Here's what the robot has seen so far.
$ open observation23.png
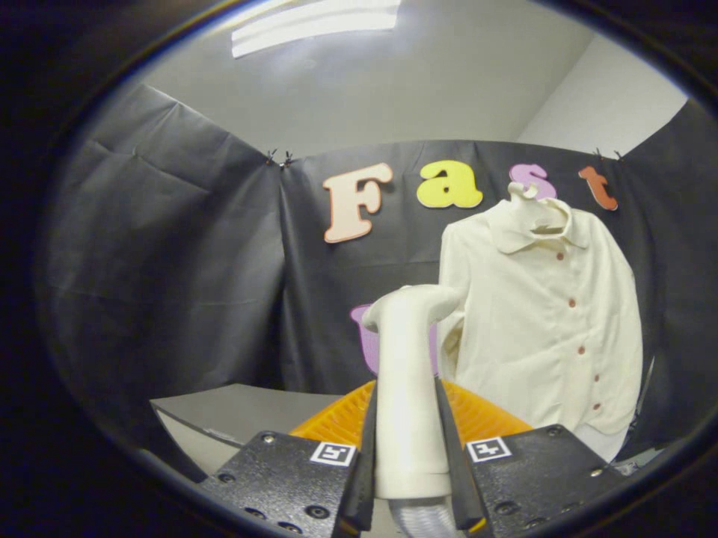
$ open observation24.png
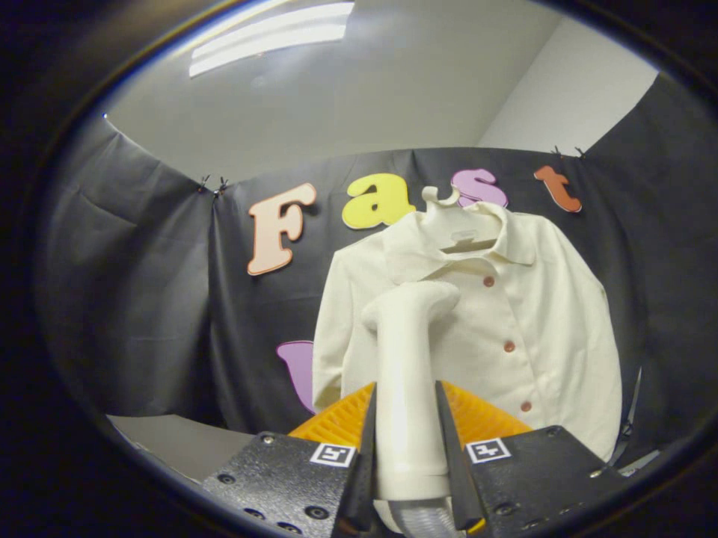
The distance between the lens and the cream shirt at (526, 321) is 248 mm.
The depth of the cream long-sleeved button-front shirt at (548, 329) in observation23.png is 288 mm.
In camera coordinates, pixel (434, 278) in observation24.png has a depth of 291 mm.
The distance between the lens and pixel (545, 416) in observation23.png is 229 mm.
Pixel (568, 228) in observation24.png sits 639 mm from the camera.
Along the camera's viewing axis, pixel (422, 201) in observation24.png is 762 mm out.
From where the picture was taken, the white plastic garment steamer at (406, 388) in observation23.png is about 106 mm away.
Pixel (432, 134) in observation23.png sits 2005 mm from the camera.
